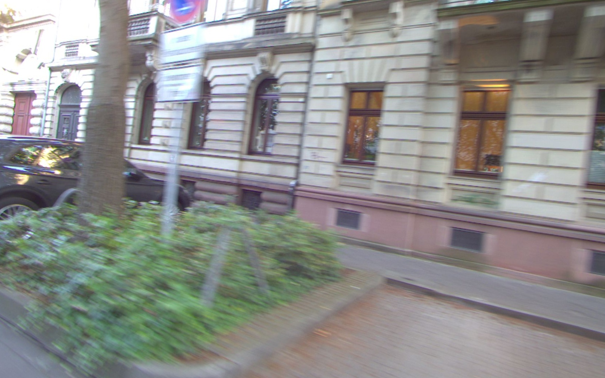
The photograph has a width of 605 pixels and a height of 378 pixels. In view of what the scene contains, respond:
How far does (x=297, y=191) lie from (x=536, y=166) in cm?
523

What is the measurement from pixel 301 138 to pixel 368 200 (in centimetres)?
251

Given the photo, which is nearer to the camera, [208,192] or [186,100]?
[186,100]

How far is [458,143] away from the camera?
7.85 meters

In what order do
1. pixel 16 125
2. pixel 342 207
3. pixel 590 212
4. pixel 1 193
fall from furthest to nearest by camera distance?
1. pixel 16 125
2. pixel 342 207
3. pixel 590 212
4. pixel 1 193

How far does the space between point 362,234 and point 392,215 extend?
817 millimetres

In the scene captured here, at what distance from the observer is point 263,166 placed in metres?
9.98

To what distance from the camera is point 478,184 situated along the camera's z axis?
7.31 meters

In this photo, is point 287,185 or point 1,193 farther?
point 287,185

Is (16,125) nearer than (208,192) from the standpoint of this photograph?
No

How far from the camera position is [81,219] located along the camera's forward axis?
400 centimetres

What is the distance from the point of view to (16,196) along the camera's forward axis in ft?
18.0

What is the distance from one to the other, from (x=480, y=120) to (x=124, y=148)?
6854mm

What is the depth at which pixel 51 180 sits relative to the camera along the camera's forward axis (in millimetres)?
5608

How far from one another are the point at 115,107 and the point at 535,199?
7174mm

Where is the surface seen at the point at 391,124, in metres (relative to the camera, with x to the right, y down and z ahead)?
(2.01, -1.40, 8.04)

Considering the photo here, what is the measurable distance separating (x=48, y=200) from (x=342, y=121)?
20.4 ft

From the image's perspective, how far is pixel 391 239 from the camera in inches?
310

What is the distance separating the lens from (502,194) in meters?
7.13

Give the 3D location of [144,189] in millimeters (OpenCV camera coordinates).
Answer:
(-3183, 4, 7157)

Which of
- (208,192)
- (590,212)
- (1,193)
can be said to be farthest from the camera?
(208,192)

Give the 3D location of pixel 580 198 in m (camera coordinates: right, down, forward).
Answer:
(5.01, 0.17, 6.46)

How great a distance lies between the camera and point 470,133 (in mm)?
12687
